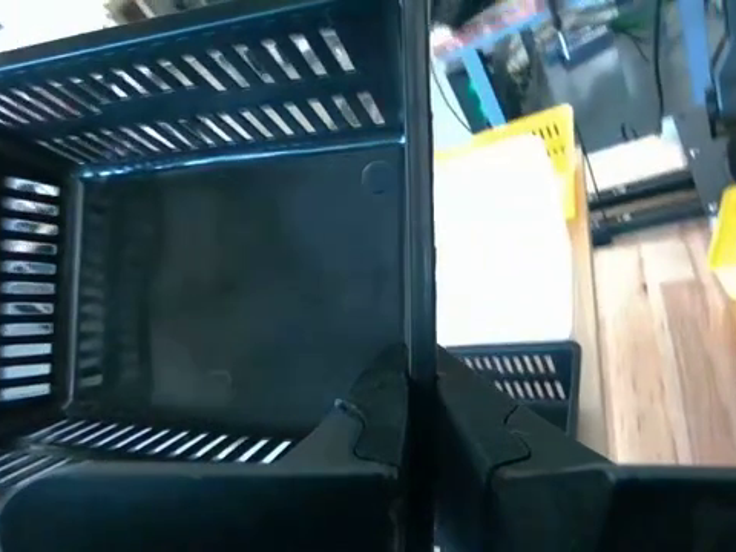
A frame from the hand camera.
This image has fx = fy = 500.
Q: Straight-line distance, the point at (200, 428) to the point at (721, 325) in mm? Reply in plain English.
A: I get 477 mm.
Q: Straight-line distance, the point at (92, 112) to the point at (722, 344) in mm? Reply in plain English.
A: I get 514 mm.
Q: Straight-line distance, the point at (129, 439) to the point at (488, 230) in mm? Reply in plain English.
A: I get 378 mm.
